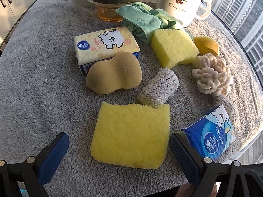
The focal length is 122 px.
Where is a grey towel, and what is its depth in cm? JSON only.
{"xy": [40, 76], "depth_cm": 14.6}
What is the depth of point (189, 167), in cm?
6.6
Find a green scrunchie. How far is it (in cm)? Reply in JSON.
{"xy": [145, 22], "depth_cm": 14.1}
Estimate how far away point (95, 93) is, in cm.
13.9
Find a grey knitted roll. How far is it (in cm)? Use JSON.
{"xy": [159, 88], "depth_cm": 12.0}
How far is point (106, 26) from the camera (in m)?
0.185
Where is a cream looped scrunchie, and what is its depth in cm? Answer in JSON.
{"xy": [211, 79], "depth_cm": 12.1}
